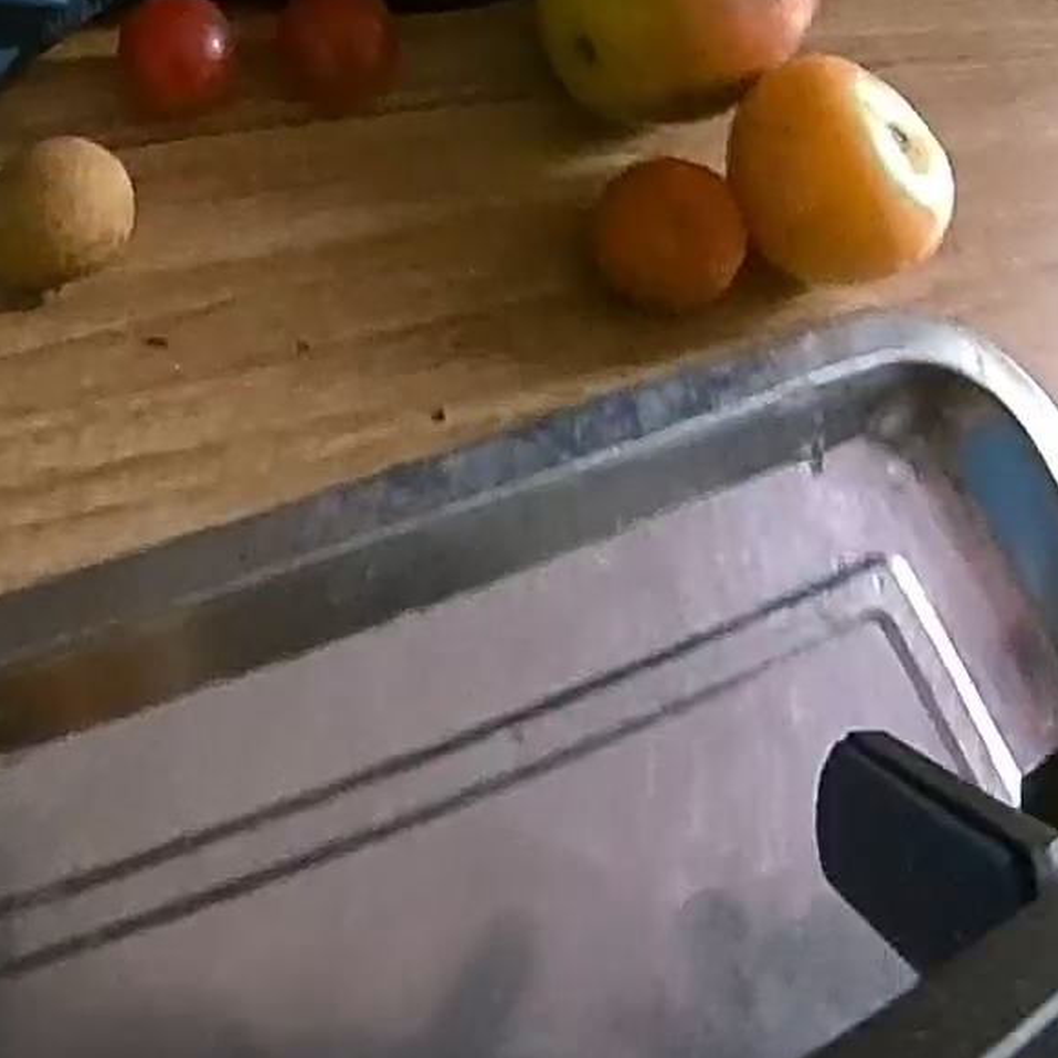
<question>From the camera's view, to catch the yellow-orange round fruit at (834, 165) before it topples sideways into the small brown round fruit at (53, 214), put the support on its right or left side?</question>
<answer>Left.</answer>
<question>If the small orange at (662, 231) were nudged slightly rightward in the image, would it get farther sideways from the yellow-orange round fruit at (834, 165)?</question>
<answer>No.</answer>
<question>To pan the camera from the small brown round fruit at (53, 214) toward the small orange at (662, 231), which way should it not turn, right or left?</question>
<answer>Left.</answer>
